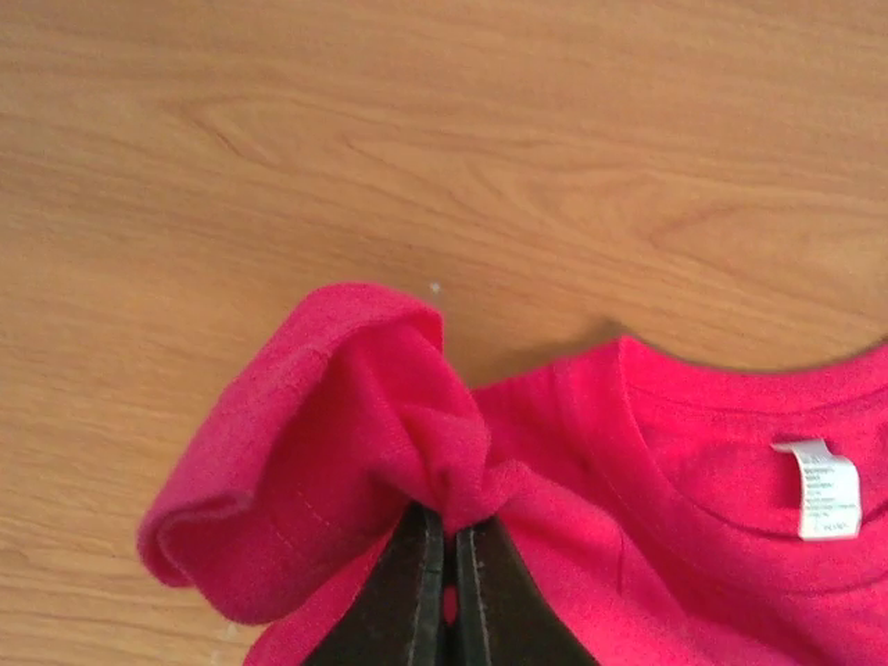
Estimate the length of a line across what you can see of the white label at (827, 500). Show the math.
Real size ≈ 3.8 cm
Edge pixels: (810, 440), (838, 538)
Size in the image = √((838 - 810)² + (538 - 440)²) = 102 px
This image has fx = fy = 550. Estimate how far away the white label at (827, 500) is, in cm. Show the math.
Distance = focal length × real size / size in the image = 550 × 3.8 / 102 = 20.5 cm
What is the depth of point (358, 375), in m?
0.12
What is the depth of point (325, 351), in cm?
11.7
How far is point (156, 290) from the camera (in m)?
0.21
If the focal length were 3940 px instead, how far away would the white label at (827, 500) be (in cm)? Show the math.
Distance = focal length × real size / size in the image = 3940 × 3.8 / 102 = 146.8 cm
